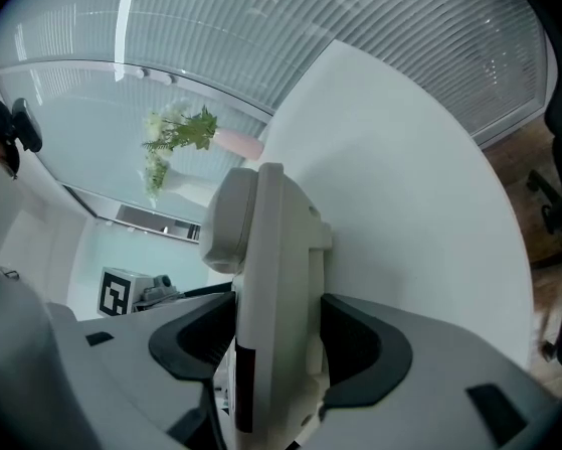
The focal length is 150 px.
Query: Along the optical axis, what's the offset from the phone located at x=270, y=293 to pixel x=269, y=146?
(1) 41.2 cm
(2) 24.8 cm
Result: (2) 24.8 cm
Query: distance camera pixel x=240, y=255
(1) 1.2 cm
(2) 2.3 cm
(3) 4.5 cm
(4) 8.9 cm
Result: (4) 8.9 cm
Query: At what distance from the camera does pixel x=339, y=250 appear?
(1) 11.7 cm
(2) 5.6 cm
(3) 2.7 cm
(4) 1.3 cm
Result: (1) 11.7 cm
